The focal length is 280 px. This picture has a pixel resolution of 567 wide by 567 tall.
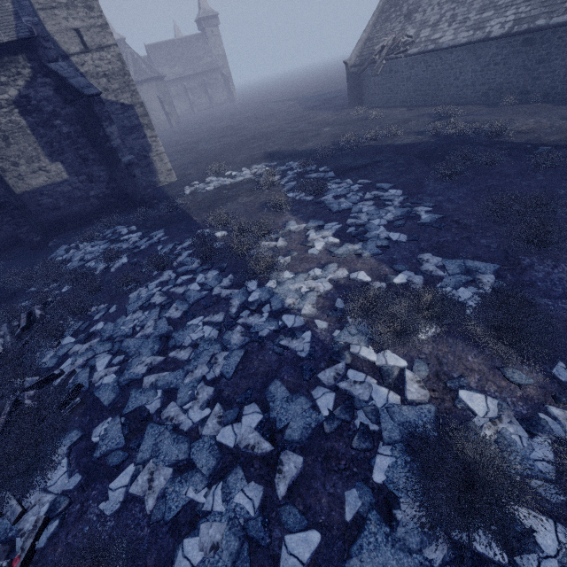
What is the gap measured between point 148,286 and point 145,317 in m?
1.47

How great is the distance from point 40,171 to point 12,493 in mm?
13499

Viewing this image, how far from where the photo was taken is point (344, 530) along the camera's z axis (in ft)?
10.00

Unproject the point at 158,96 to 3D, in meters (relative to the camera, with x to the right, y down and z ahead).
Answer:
(-20.59, -30.77, 46.56)

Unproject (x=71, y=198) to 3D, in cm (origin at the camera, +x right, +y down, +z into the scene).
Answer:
(-1006, -401, 1344)

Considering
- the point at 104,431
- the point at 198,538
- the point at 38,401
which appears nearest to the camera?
the point at 198,538

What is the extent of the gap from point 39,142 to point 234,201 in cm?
867

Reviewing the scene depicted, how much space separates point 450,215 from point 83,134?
49.4ft

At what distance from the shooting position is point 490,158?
30.6ft

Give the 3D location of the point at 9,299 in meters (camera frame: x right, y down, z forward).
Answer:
(-9.13, 0.52, 9.44)

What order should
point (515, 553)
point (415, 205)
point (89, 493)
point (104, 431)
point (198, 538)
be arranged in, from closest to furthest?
point (515, 553) → point (198, 538) → point (89, 493) → point (104, 431) → point (415, 205)

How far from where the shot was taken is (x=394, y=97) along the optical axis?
2019 cm

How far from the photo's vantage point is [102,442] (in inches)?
174

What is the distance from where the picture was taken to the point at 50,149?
12.3 meters

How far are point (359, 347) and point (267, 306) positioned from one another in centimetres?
221

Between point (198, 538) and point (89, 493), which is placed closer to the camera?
point (198, 538)

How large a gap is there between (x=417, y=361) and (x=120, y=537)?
14.5ft

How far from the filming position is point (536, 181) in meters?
7.85

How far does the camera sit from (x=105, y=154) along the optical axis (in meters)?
12.9

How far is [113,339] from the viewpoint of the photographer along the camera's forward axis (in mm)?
6473

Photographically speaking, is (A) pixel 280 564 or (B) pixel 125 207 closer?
(A) pixel 280 564

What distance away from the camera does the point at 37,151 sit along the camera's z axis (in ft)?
39.9

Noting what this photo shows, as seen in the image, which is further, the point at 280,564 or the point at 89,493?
the point at 89,493
